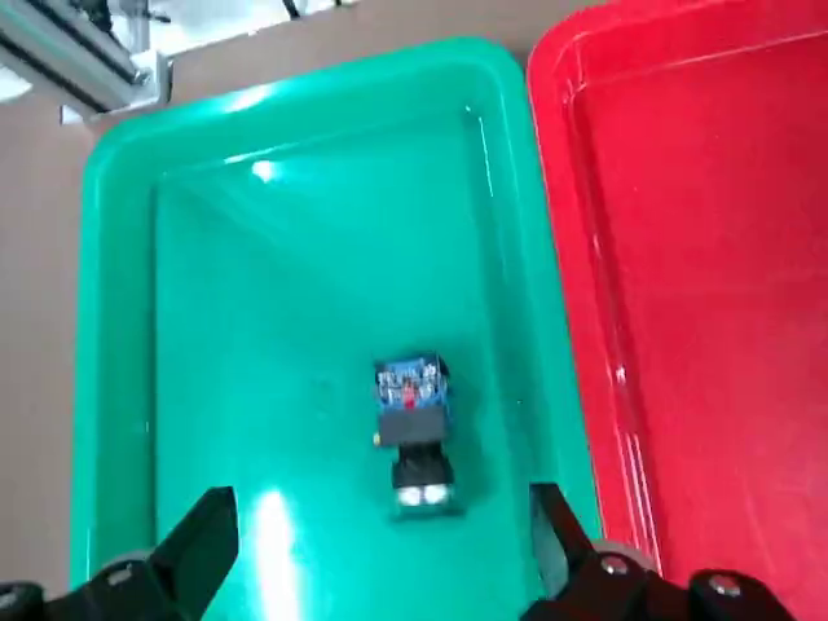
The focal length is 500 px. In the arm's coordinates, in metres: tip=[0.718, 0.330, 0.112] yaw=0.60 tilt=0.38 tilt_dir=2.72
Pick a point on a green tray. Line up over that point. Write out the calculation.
Green tray: at (118, 325)
Where the gripper would land: (432, 465)
Offset right in the image ≈ -0.185 m
Offset up in the image ≈ 0.075 m
Image right, in the arm's axes = (cos(yaw), sin(yaw)) = (cos(0.60), sin(0.60)) = (0.825, 0.565)
Image up, in the arm's axes = (-sin(yaw), cos(yaw)) = (-0.565, 0.825)
Move = offset right · image right + offset up · image up = -0.185 · (0.825, 0.565) + 0.075 · (-0.565, 0.825) = (-0.195, -0.043) m
Target = tip + move = (0.718, 0.330) + (-0.195, -0.043) = (0.523, 0.287) m
Length of the move = √((-0.195)² + (-0.043)²) = 0.200 m
Lined up before moving (within 0.02 m)? 0.200 ≥ 0.02, so no
